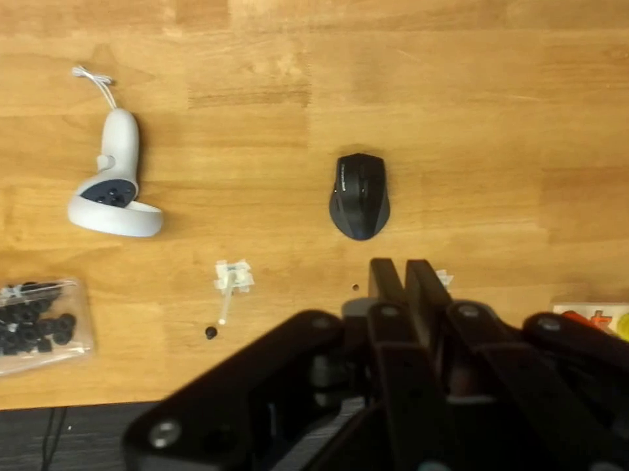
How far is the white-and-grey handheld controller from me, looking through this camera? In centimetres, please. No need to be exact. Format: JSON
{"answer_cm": 52}
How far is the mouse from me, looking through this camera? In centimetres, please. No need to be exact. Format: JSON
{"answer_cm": 55}
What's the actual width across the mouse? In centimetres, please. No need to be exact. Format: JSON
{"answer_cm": 7}
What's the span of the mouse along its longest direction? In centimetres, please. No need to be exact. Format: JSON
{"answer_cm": 10}
